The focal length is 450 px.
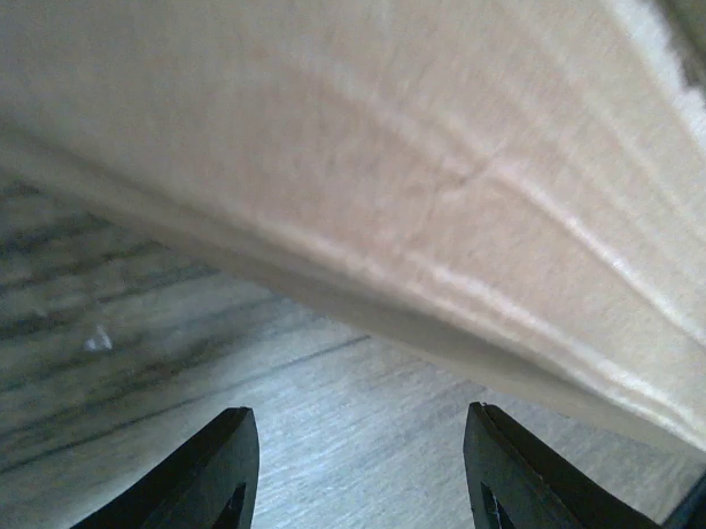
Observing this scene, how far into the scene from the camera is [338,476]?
0.469ft

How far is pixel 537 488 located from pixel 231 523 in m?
0.054

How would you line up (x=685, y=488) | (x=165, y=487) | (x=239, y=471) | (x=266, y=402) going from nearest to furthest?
(x=165, y=487), (x=239, y=471), (x=266, y=402), (x=685, y=488)

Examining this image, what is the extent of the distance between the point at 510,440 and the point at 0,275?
0.109 meters

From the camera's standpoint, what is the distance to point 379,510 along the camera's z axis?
0.152m

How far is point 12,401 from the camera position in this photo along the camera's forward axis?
98 millimetres

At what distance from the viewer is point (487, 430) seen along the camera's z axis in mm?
80

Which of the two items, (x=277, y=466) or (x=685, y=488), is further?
(x=685, y=488)

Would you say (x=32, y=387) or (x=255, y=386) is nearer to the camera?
(x=32, y=387)

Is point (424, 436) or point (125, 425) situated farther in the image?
point (424, 436)

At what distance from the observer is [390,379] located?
0.155 metres

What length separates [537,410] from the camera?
19.9 centimetres

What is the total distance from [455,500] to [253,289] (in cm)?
11.6

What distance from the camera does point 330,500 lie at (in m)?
0.141

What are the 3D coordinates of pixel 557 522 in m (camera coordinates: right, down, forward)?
(0.025, 0.032, 0.054)

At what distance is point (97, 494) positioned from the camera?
0.107 meters

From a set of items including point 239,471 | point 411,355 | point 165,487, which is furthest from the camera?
point 411,355

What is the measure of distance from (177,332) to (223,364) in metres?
0.015

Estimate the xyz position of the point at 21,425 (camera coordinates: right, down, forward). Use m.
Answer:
(-0.074, 0.036, 0.099)

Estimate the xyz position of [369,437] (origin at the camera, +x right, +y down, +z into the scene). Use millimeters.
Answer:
(5, 58, 150)

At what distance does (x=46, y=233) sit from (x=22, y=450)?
0.049 m

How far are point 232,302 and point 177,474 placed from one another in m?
0.065

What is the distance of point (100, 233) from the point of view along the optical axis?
0.108 meters
